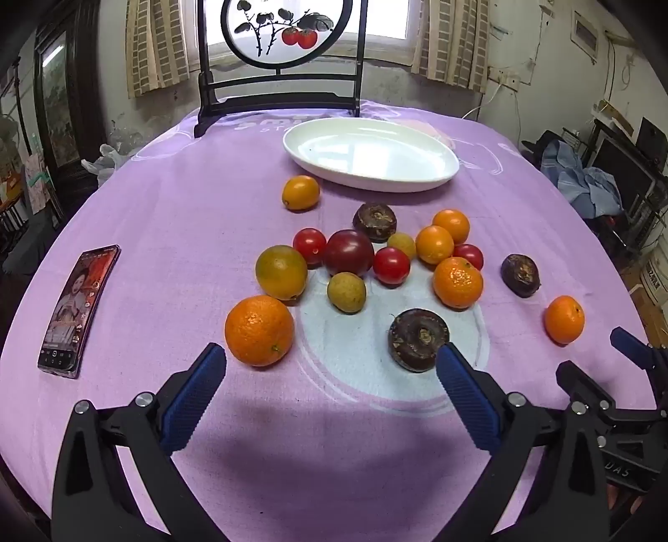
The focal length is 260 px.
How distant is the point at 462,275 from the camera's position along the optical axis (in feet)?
0.589

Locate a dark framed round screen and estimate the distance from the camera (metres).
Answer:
[279, 62], 0.395 metres

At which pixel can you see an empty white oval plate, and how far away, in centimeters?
[371, 151], 37.2 centimeters

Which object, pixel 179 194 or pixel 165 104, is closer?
pixel 179 194

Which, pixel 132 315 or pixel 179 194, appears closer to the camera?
pixel 132 315

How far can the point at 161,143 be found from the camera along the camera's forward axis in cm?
40.2

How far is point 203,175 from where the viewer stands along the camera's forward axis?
1.031 ft

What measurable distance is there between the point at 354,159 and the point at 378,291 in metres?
0.235

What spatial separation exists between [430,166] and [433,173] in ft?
0.091

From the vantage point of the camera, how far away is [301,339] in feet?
0.568

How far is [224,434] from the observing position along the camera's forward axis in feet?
0.415

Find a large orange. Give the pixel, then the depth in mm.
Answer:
[259, 330], 139 mm

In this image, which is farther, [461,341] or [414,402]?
[461,341]

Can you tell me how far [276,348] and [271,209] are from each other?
0.170 metres

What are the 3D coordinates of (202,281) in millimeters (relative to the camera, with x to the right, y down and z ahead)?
(-109, 5, 201)

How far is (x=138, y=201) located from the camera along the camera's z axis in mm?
275

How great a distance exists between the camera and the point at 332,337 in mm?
175

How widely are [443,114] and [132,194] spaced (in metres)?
1.265

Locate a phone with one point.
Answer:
[77,306]

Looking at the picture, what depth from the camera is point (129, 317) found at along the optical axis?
0.172m

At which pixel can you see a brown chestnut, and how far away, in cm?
[417, 339], 15.6 cm

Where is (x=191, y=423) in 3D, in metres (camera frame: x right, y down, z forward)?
(-0.049, 0.052, 0.069)
